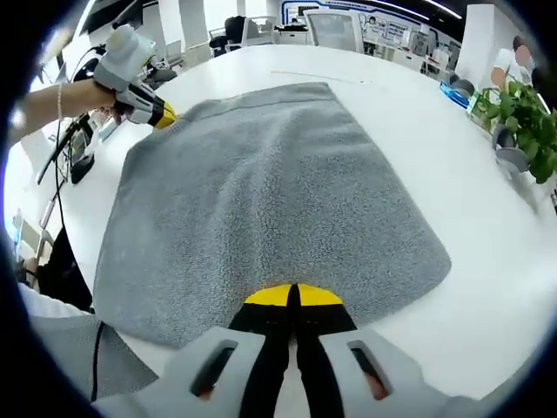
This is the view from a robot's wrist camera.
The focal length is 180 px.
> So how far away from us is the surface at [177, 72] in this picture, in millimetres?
2746
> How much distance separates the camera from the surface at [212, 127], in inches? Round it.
9
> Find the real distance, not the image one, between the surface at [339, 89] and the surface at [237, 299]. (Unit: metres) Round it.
0.38
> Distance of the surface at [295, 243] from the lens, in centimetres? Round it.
13
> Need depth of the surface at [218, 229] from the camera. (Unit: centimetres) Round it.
14
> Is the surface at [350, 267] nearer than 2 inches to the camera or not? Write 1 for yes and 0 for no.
0
